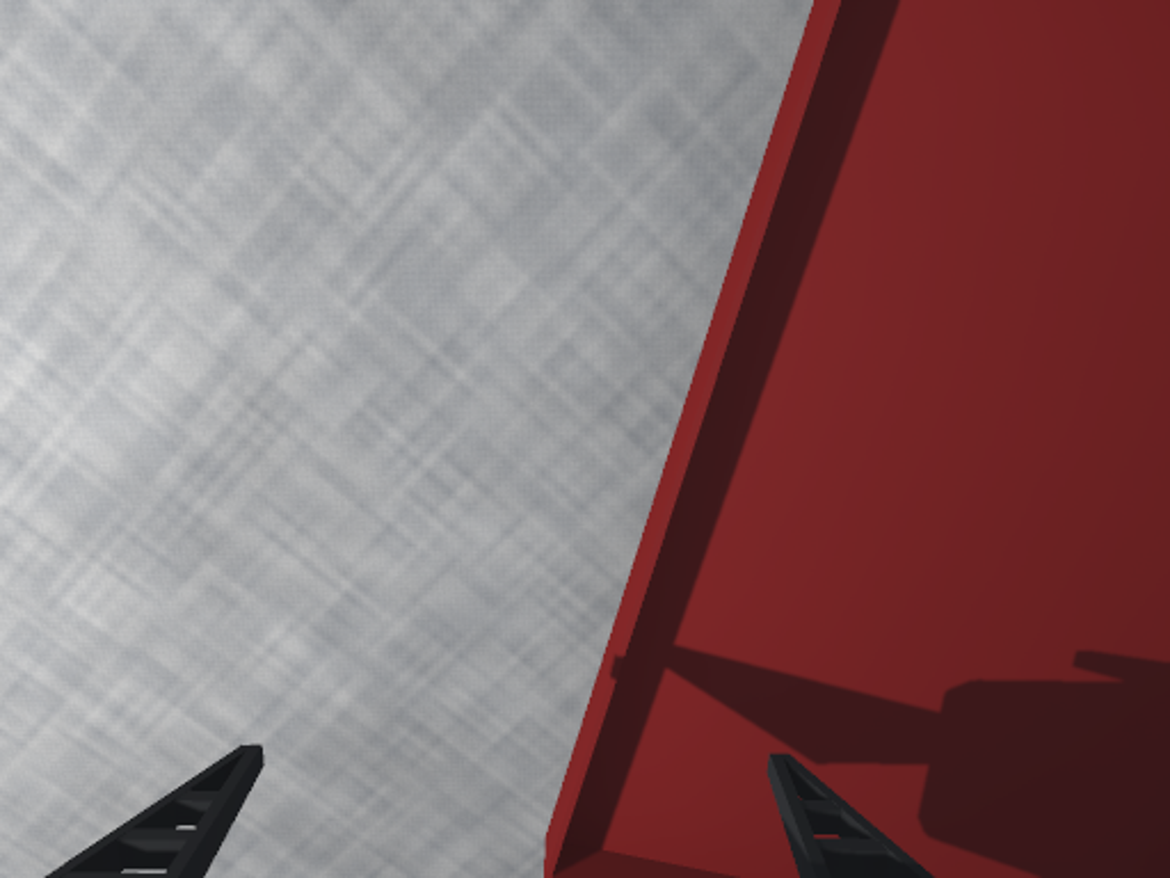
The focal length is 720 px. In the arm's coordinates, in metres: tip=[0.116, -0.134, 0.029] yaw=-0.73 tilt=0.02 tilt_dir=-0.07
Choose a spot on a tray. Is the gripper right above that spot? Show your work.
Tray: at (917, 472)
Going straight down, the gripper lands at: (535, 564)
Gap right in the image ~ 0.117 m
Gap up in the image ~ 0.035 m
Image right, in the arm's axes = (cos(yaw), sin(yaw)) = (cos(-0.73), sin(-0.73)) = (0.745, -0.667)
Image up, in the arm's axes = (-sin(yaw), cos(yaw)) = (0.667, 0.745)
Move = gap right * image right + gap up * image up = 0.117 * (0.745, -0.667) + 0.035 * (0.667, 0.745) = (0.111, -0.052) m
Goal = tip + move = (0.116, -0.134) + (0.111, -0.052) = (0.227, -0.186) m
Distance to move = sqrt(0.111**2 + (-0.052)**2) = 0.123 m
Lined up (within 0.02 m)? 0.123 >= 0.02, so no
